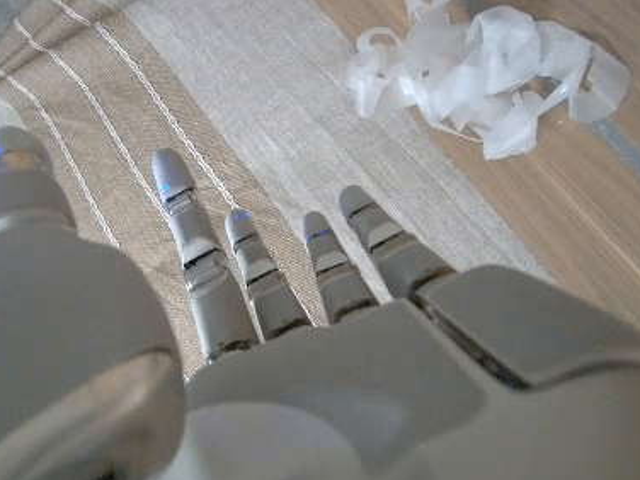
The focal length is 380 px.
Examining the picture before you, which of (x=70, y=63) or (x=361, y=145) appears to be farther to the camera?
(x=70, y=63)

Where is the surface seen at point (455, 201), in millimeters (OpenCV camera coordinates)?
(172, -48, 551)

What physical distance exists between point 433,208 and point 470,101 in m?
0.292

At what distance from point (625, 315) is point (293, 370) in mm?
463

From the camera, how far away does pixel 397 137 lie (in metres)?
0.576

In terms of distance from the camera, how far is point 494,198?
1.691 feet

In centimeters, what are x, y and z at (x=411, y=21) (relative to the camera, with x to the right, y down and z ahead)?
(8.7, -20.3, 40.5)

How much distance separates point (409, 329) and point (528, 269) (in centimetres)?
51.4

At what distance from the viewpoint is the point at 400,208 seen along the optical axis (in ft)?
1.839

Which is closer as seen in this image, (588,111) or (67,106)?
(588,111)

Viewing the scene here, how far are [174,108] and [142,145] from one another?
0.089 meters

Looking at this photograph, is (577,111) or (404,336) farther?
(577,111)

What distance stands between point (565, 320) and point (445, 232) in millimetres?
494

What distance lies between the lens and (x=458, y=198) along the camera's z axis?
1.805 feet

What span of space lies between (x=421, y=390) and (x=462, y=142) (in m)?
0.469

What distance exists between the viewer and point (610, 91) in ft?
0.806

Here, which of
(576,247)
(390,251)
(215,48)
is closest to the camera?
(390,251)

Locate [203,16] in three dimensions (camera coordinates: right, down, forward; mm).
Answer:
(-217, -381, 665)

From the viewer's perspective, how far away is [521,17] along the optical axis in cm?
24.5

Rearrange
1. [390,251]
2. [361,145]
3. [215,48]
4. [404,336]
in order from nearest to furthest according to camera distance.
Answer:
1. [404,336]
2. [390,251]
3. [361,145]
4. [215,48]

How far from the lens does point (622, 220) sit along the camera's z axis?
334 mm

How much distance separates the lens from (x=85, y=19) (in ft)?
2.343

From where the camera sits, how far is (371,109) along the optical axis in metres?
0.265
